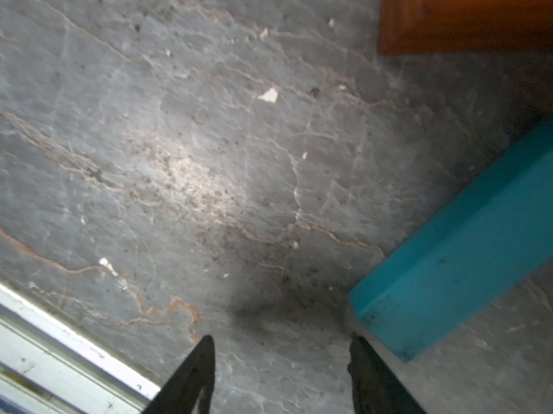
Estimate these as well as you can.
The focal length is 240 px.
Operator: In this picture, how far from the camera is point (90, 390)? In millimetres, please. Use a full sentence.
Robot: The z-distance from the camera to point (90, 390) is 123 millimetres.
Operator: Point (200, 211) — depth? In millimetres, please. Use a full sentence.
Robot: From the lens, point (200, 211) is about 93 millimetres away.
Operator: Need to know if point (385, 406) is further from the camera than point (38, 382).
Robot: No.
Operator: Order point (38, 255) and point (493, 88) by distance to the camera: which is closest? Use a full sentence.
Robot: Of point (493, 88) and point (38, 255), the one nearer the lens is point (493, 88).
Operator: What is the distance between the camera and point (118, 187)? In millimetres, please. Use a full sentence.
Robot: Along the camera's viewing axis, point (118, 187) is 93 millimetres out.
Operator: What's the length of the vector from point (385, 406) to point (38, 382)? In millimetres, please. Use a full sentence.
Robot: The real-world distance between point (385, 406) and point (38, 382) is approximately 160 millimetres.
